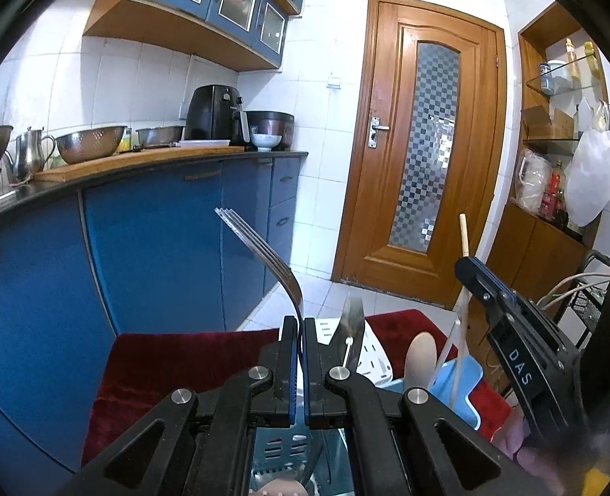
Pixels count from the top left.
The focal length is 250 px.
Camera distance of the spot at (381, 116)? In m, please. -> 1.215
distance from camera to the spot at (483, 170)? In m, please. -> 1.119
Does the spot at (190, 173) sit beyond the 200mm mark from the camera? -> Yep
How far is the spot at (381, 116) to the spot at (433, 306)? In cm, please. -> 122.9
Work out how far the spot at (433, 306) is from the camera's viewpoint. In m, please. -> 1.477
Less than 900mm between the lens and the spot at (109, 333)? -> Yep
